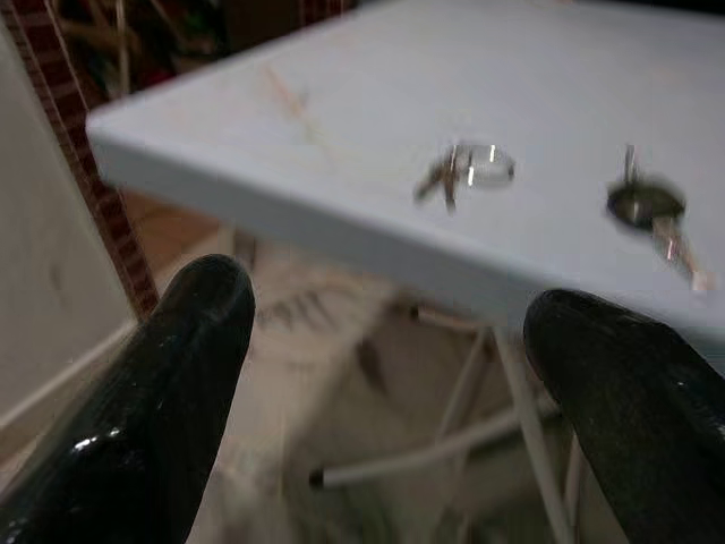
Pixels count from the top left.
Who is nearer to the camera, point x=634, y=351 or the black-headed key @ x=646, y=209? Point x=634, y=351
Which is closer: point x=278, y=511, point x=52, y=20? Point x=52, y=20
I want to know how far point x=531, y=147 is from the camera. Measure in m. Approx. 0.324 m
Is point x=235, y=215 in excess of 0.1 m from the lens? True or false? True
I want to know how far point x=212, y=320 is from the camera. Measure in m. Approx. 0.076 m
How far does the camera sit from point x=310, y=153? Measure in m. Approx. 0.311 m
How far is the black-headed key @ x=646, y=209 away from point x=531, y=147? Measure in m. Approx. 0.100 m
